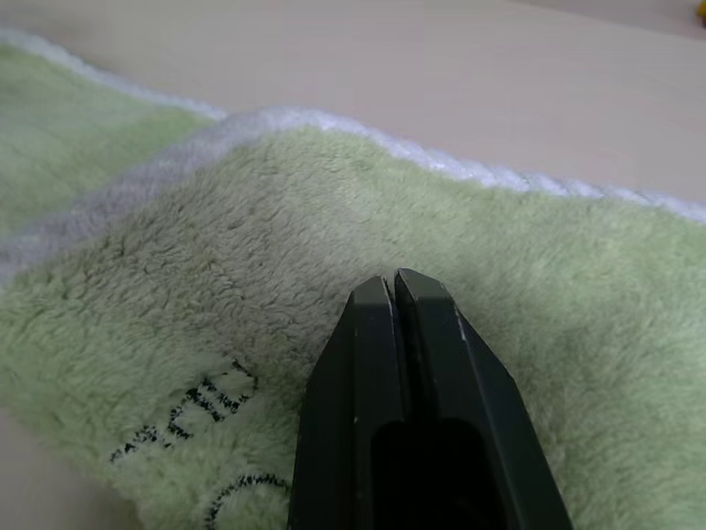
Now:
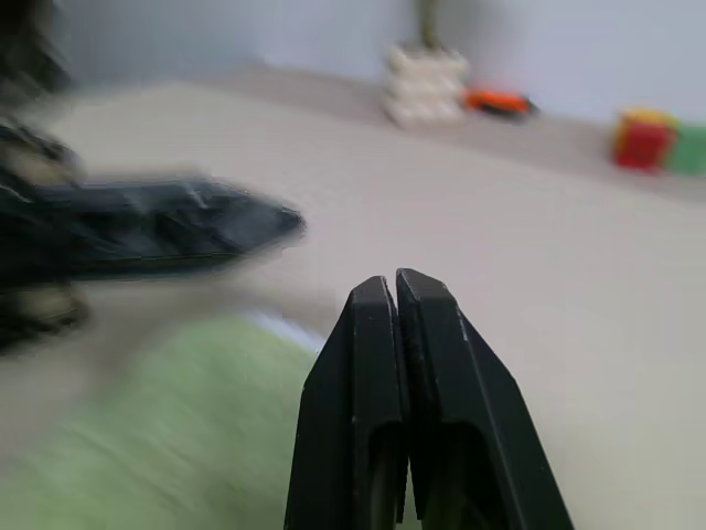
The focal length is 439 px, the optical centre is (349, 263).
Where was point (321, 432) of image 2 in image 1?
on the gripper
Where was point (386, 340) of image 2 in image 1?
on the gripper
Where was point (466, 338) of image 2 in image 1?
on the gripper
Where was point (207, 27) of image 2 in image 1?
out of view
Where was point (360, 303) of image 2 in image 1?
on the gripper
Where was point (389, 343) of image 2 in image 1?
on the gripper
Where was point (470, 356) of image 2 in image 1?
on the gripper
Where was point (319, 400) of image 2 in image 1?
on the gripper
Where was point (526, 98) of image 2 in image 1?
out of view
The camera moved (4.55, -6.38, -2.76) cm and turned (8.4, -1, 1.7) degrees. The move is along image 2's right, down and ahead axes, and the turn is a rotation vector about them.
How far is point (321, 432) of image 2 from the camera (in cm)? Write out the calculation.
In image 1: it moves with the camera, so can't triangulate
Estimated depth ≈ 6.0 cm
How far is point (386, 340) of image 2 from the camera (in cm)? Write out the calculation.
In image 1: it moves with the camera, so can't triangulate
Estimated depth ≈ 6.9 cm
